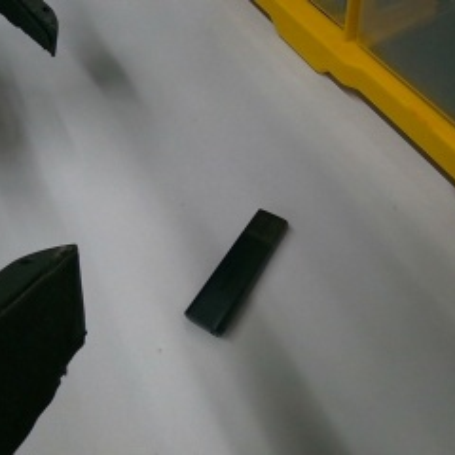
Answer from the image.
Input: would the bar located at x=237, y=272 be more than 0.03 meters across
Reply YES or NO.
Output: NO
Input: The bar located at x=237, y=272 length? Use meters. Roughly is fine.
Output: 0.06 meters
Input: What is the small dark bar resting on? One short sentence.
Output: It is resting on a pale grey surface.
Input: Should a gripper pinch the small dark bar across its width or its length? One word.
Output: Width
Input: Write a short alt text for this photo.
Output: A small dark bar lies on a pale surface between black gripper fingers and a yellow-framed object.
